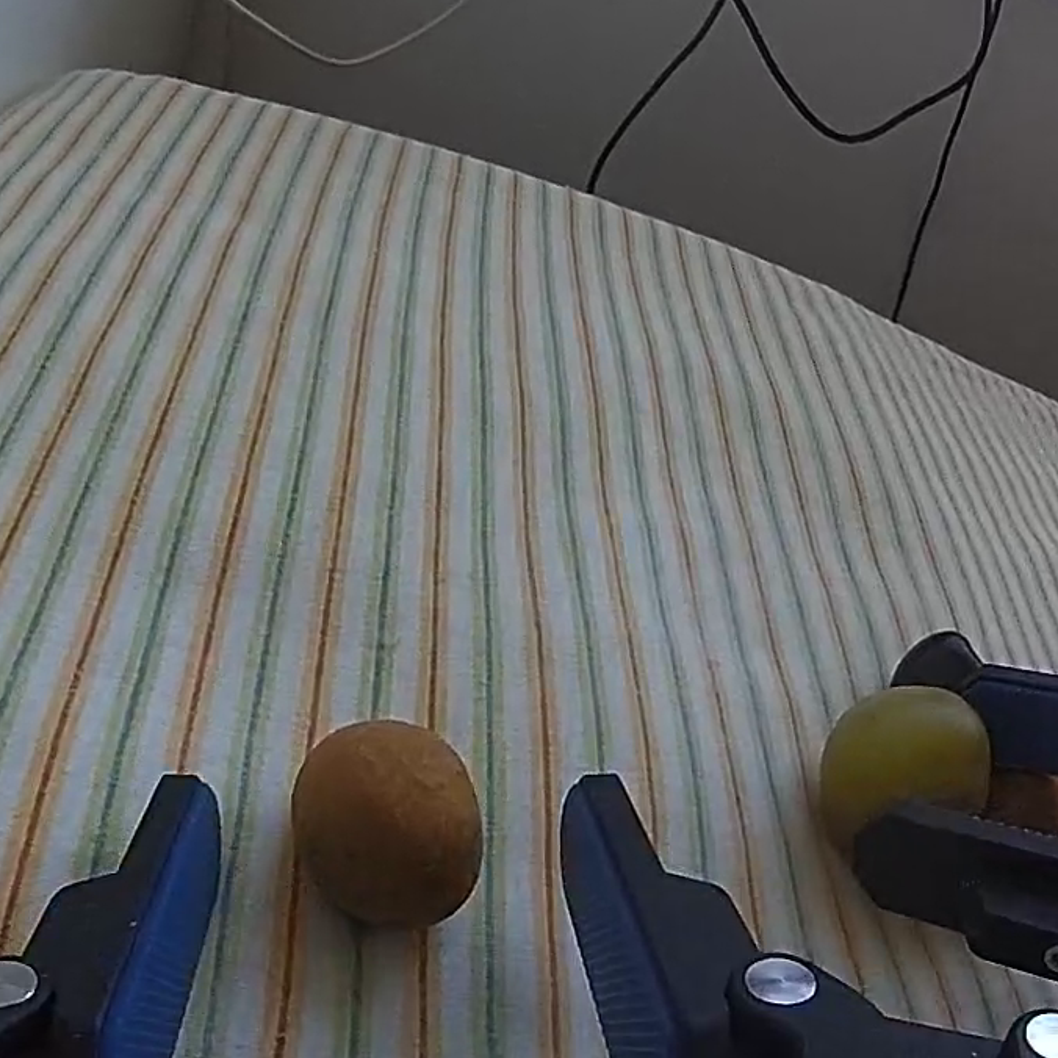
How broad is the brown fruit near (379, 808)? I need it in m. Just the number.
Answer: 0.024
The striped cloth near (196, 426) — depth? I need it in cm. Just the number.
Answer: 18.1
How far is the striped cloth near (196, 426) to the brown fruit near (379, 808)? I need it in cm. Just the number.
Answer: 9.3
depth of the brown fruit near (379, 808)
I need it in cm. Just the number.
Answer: 11.4
